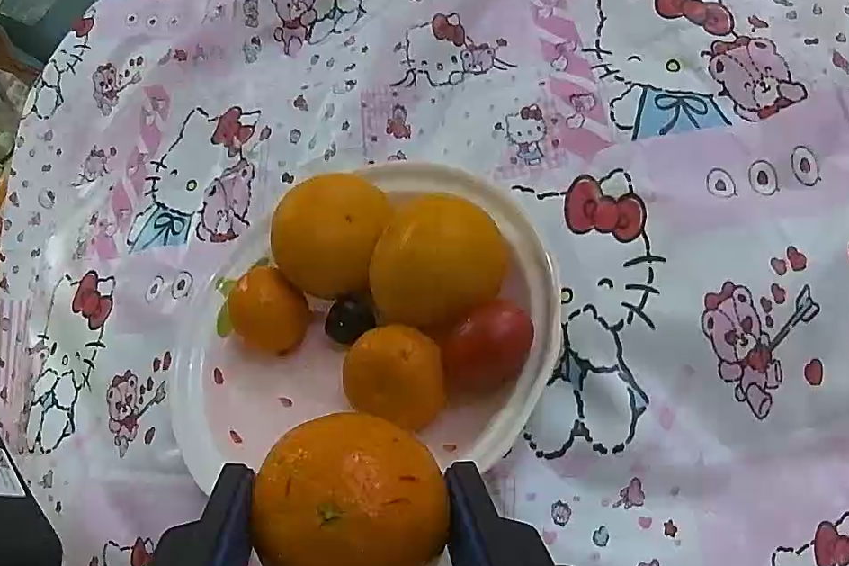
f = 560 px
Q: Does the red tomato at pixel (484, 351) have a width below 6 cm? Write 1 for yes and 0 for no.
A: 1
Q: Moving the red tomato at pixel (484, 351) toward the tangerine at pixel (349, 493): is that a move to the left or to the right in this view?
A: Left
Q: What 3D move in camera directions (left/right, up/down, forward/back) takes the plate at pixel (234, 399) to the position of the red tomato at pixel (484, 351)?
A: Right 11.2 cm, up 2.7 cm and back 7.4 cm
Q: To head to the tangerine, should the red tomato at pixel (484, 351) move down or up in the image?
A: Down
